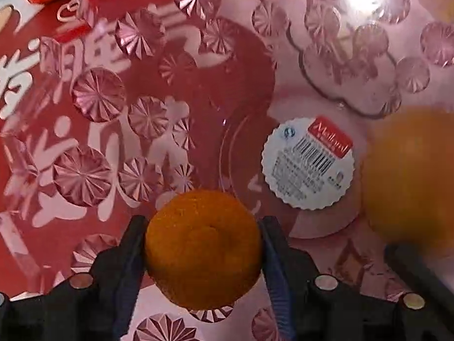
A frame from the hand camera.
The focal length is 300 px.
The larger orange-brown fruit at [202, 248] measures 38 millimeters across.
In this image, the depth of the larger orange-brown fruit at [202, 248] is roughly 88 millimeters.
